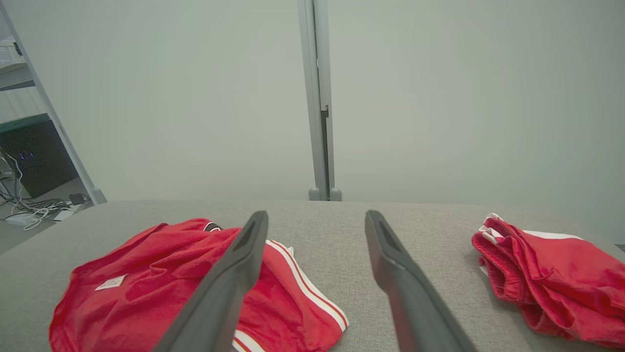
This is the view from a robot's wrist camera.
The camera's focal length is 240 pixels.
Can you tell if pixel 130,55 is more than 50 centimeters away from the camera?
Yep.
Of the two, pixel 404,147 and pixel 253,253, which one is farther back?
Pixel 404,147.
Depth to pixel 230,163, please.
About 83.8 centimeters.
